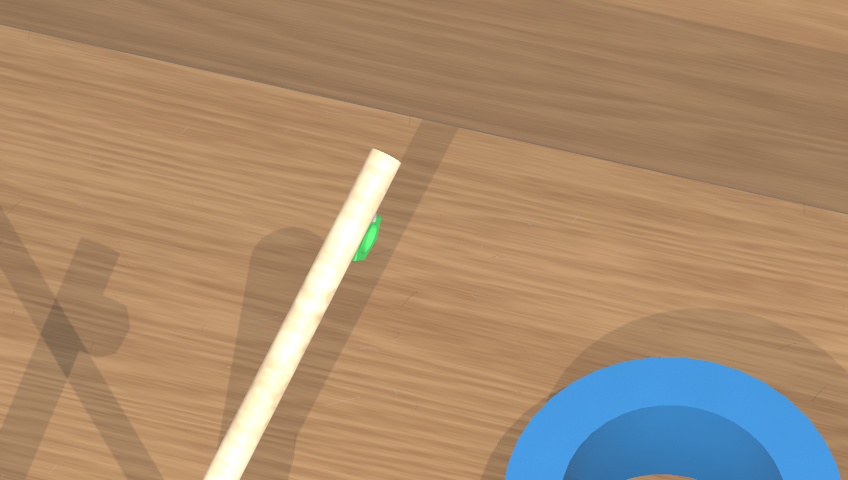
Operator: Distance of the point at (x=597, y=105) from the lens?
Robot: Approximately 1.56 meters
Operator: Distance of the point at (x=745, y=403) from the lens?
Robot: Approximately 1.12 meters
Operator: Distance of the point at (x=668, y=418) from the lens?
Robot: Approximately 1.12 meters
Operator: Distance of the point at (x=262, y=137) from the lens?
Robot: Approximately 1.24 meters
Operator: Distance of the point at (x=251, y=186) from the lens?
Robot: Approximately 1.22 meters
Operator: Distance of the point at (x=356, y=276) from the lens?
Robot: Approximately 1.20 meters
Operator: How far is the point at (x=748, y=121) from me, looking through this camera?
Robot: Approximately 1.53 meters
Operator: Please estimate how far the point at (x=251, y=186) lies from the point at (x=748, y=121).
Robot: Approximately 0.38 meters
